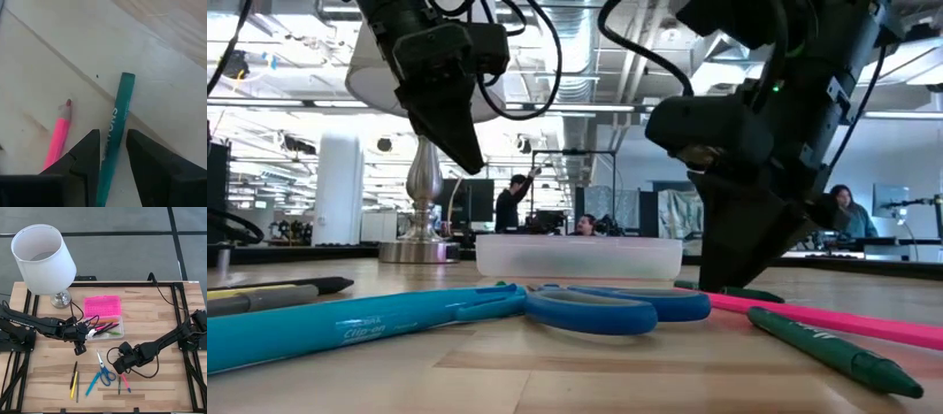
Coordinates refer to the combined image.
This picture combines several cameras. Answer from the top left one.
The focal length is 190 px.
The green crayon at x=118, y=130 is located six millimetres from the end effector's fingertips.
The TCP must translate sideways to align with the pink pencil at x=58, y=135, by thirty-four millimetres to the left.
